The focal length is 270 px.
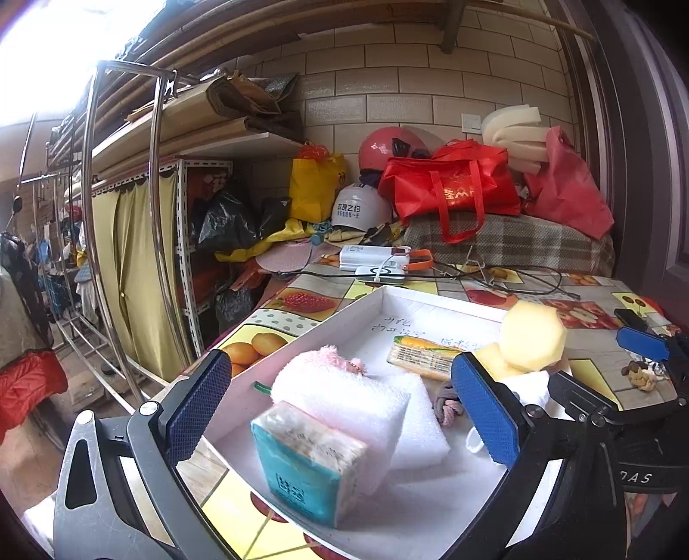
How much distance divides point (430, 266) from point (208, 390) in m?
0.50

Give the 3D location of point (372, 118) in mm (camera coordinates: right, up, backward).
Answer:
(129, 669, -934)

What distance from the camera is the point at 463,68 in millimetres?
748

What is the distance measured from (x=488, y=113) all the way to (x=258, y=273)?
110.3 centimetres

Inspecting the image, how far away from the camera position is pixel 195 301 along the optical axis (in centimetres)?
90.4

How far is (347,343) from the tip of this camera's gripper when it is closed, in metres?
0.17

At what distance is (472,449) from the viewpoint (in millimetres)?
150

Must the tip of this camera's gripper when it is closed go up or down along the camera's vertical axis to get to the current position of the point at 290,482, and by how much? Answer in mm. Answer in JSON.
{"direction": "down", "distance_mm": 59}

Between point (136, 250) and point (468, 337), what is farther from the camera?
point (136, 250)

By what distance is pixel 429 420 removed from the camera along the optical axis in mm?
161

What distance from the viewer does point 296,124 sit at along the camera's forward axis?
936 millimetres

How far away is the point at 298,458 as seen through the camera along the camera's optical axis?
8.8cm

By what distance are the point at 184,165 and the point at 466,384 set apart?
0.99 m

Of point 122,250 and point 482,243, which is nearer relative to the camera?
point 482,243

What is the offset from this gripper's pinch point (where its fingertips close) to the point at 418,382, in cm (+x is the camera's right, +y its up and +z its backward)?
(6.1, -4.4, -6.1)

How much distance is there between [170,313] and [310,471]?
788mm

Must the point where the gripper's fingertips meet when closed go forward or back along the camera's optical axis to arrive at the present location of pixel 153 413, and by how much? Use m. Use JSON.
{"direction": "back", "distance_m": 0.070}

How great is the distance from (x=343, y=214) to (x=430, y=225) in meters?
0.29

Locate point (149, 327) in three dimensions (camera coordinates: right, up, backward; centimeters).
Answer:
(-87.4, -20.7, -97.0)

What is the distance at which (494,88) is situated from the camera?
74.0cm

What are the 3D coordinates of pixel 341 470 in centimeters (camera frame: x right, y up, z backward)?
(0.0, -7.0, -8.2)

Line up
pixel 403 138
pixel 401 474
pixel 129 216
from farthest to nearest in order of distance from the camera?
1. pixel 129 216
2. pixel 403 138
3. pixel 401 474

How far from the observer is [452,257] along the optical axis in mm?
699

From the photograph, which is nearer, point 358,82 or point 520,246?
point 520,246

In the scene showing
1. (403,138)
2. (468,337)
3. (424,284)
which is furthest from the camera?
(403,138)

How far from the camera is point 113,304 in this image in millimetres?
1039

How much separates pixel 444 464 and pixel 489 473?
1.42 inches
